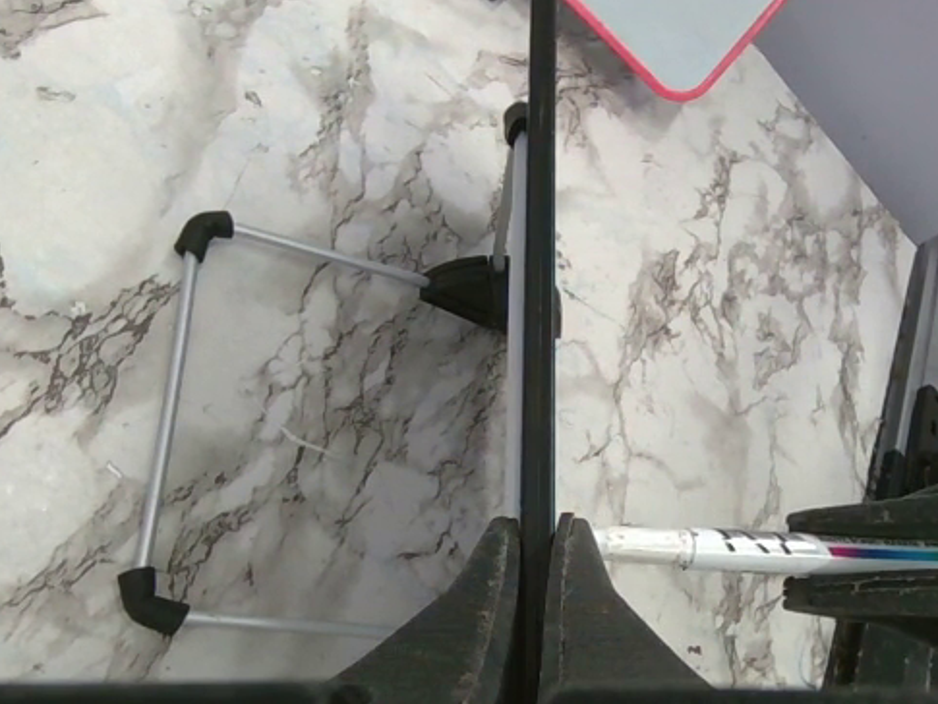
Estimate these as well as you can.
From the end effector fingertips to the marker it is 2 inches.
